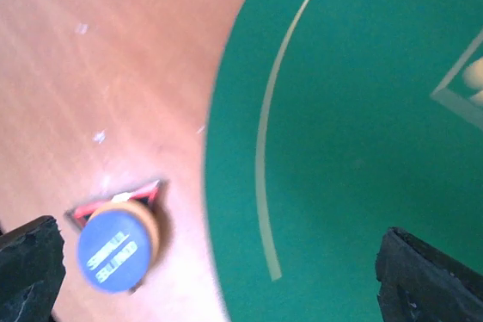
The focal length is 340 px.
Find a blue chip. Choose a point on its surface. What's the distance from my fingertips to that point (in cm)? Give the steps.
Where the fingertips would meet: at (223, 236), depth ≈ 9.6 cm
Blue chip: at (113, 247), depth ≈ 20.0 cm
Forward = object depth − fingertip depth = 20.0 − 9.6 = 10.4 cm
Right of the fingertips ≈ -6.4 cm
Down from the fingertips ≈ 4.3 cm
Straight-line distance = √(forward² + right² + down²) = √(10.4² + (-6.4)² + 4.3²) = 12.9 cm
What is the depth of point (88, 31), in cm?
24.4
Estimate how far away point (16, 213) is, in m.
0.236
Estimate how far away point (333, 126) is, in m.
0.202
